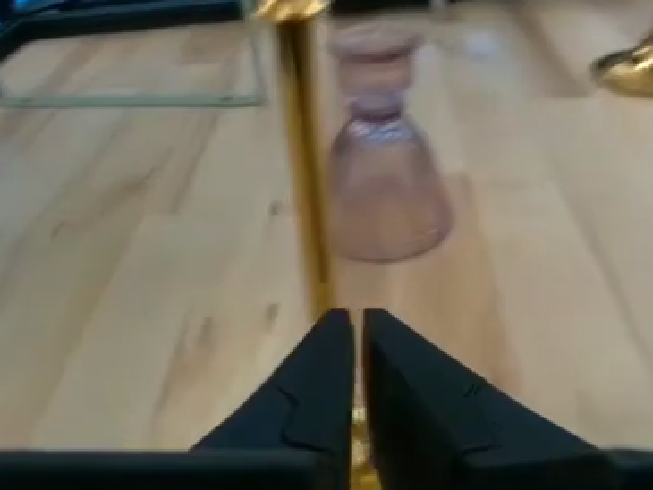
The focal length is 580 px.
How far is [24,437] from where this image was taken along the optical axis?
209 millimetres

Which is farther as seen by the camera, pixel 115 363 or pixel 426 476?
pixel 115 363

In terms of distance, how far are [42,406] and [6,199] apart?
0.178 meters

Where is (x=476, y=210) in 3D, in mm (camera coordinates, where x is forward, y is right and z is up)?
(292, 75, 18)

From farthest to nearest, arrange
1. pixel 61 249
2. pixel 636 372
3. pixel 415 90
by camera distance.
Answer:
pixel 415 90
pixel 61 249
pixel 636 372

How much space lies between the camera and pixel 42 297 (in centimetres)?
26.9

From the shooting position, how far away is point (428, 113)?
0.378 m

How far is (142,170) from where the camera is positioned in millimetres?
357

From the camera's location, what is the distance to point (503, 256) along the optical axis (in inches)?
10.32

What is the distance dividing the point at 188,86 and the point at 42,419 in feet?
1.006

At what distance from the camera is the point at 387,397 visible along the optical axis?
0.085 m

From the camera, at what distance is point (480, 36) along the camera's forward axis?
478mm

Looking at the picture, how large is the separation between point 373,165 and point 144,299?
0.395ft

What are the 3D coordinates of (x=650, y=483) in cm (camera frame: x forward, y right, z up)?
(3.6, 2.0, -1.5)

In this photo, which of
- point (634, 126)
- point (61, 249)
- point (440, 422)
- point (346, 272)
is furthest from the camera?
point (634, 126)

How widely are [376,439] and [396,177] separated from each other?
17.9 centimetres

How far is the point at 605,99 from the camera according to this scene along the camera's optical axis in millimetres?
371

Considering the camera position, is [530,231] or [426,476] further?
[530,231]

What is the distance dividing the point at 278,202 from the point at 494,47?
249 millimetres

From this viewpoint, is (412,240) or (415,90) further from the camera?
(415,90)

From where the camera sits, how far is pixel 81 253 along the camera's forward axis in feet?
0.967

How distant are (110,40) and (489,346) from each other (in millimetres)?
512

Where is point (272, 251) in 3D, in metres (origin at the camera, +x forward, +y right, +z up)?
(0.281, -0.026, -0.003)
